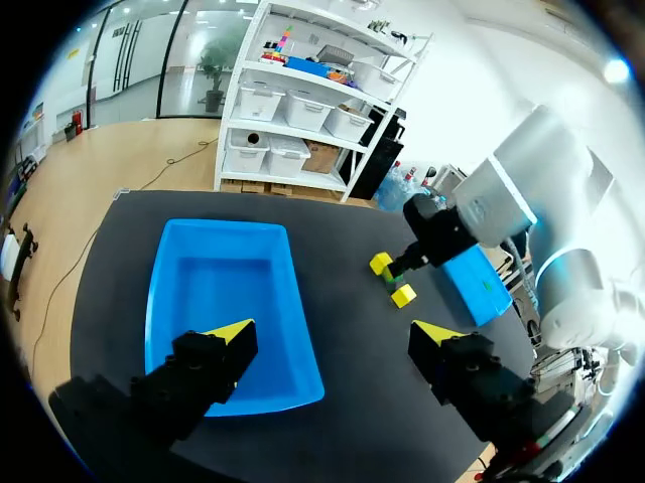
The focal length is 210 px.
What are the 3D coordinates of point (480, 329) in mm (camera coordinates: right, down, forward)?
(385, 218, 424)

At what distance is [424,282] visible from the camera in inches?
18.00

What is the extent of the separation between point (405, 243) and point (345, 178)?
152.8 cm

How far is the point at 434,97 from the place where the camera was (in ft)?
5.519

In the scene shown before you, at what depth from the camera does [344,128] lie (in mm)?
1389

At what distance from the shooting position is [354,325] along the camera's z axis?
31.6 centimetres

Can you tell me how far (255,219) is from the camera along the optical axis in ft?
1.248

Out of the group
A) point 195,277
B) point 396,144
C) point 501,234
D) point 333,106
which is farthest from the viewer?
point 396,144

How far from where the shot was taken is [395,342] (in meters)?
0.320

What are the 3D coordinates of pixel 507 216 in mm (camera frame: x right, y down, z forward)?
(184, -31, 166)

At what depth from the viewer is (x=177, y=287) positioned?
233mm

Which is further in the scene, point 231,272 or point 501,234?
point 231,272

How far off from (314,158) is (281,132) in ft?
1.525

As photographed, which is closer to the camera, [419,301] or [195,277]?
[195,277]

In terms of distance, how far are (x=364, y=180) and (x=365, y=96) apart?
858mm

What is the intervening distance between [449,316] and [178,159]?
2.130 meters

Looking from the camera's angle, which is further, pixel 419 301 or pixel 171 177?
pixel 171 177

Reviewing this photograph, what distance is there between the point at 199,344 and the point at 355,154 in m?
1.923

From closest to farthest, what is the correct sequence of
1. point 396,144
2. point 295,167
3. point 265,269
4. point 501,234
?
point 501,234, point 265,269, point 295,167, point 396,144

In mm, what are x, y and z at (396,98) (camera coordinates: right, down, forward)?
(472, -1092, 1235)

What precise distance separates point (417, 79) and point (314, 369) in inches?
94.74

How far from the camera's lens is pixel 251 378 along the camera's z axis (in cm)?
20.6

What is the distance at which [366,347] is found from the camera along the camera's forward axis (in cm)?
29.6
